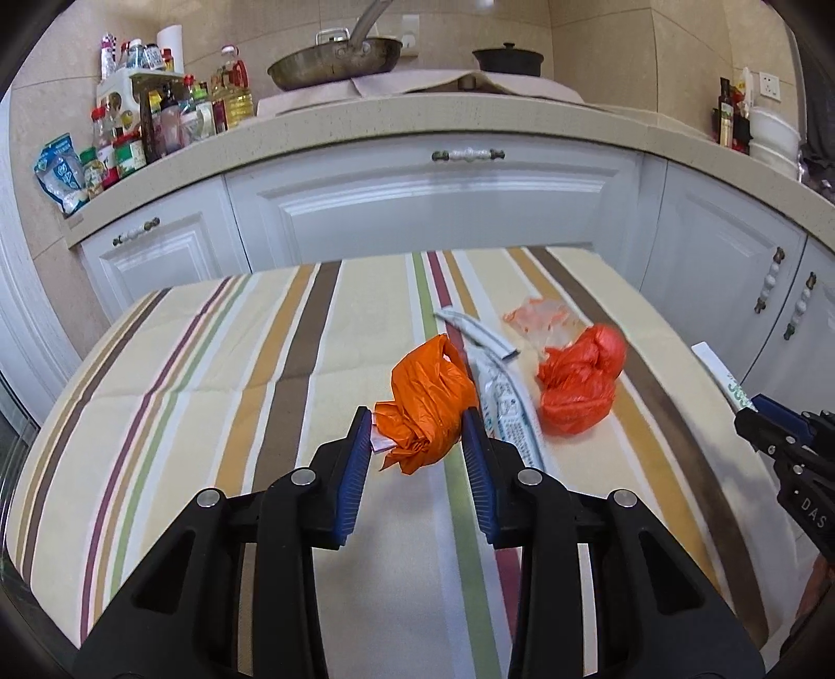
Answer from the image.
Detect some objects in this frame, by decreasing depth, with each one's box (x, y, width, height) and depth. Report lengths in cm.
1. clear plastic bag: [503, 298, 67, 60], 25.1 cm
2. white plastic packet: [467, 346, 79, 126], 17.9 cm

